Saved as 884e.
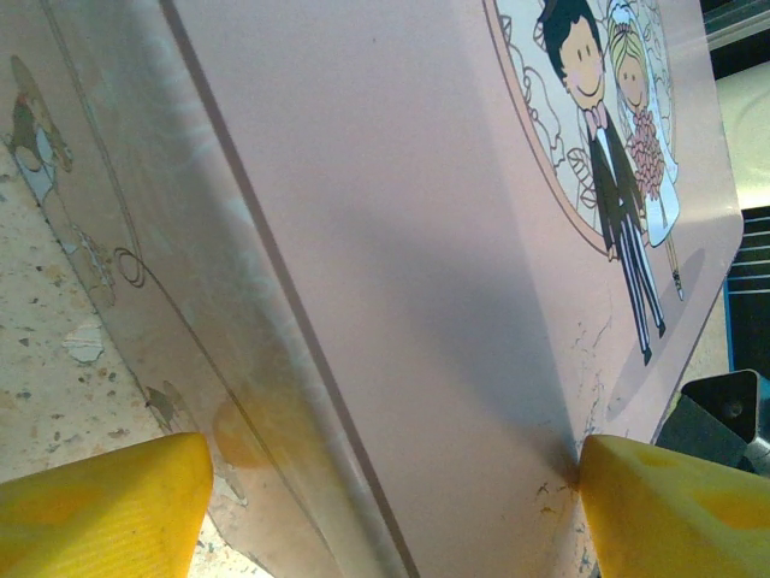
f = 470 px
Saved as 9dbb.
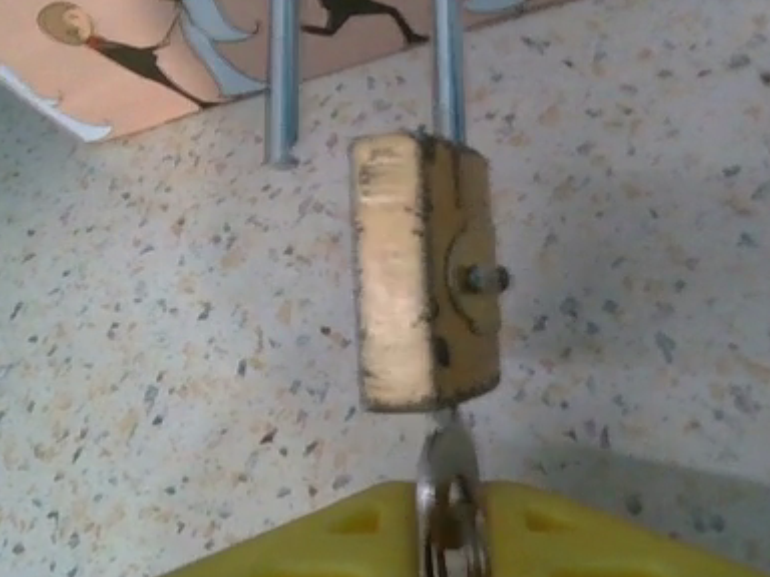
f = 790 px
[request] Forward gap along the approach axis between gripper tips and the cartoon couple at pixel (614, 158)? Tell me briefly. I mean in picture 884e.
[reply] 52 millimeters more.
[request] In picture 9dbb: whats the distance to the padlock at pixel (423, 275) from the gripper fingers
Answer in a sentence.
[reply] It's 35 millimeters.
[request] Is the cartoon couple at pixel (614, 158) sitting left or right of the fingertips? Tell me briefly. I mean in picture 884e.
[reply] Right!
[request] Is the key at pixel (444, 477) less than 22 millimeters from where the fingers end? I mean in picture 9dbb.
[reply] Yes.
